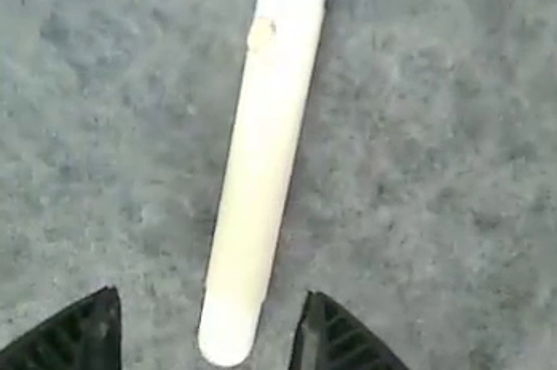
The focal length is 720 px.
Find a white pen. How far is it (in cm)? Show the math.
Location: (280, 90)
Opposite edges: (242, 83), (308, 95)
Size in the image = √((308 − 242)² + (95 − 83)²) = 67 px
Real size ≈ 1.2 cm
Depth = focal length × real size / size in the image = 720 × 1.2 / 67 = 12.9 cm
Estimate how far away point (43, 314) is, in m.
0.147
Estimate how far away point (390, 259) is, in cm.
14.6
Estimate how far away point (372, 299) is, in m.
0.148
